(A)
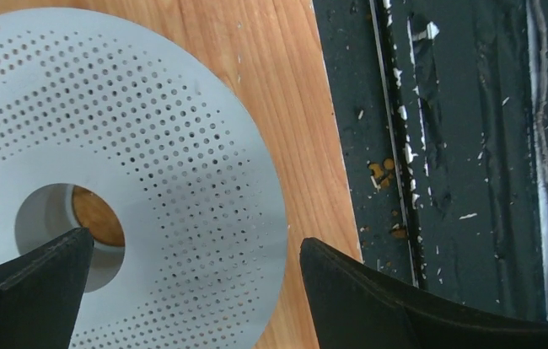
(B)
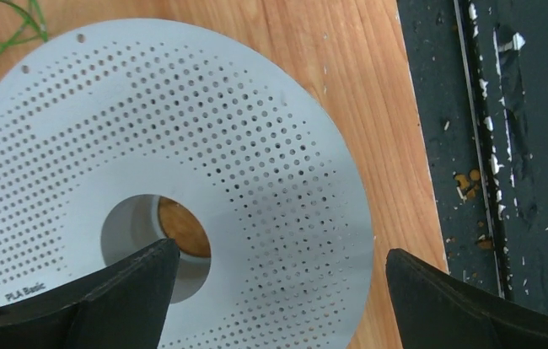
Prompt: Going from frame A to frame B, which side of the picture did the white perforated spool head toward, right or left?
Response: Right

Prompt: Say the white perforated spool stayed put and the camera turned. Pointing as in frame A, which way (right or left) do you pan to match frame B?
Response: Left

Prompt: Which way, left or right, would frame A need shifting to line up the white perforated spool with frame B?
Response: Right

